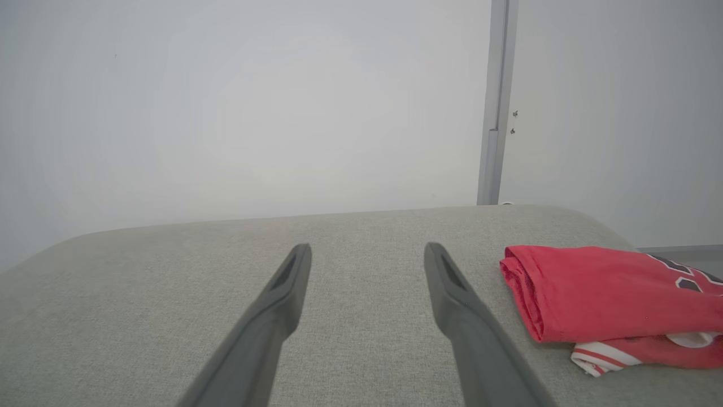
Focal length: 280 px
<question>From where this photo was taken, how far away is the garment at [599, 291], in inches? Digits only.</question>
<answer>9.3</answer>
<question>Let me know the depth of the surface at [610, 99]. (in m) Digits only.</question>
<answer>0.608</answer>
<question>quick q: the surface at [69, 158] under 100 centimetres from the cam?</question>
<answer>Yes.</answer>
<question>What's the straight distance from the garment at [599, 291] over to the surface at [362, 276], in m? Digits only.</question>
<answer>0.224</answer>
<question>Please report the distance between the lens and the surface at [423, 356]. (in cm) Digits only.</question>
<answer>23.4</answer>
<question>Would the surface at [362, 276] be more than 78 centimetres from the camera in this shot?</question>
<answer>No.</answer>
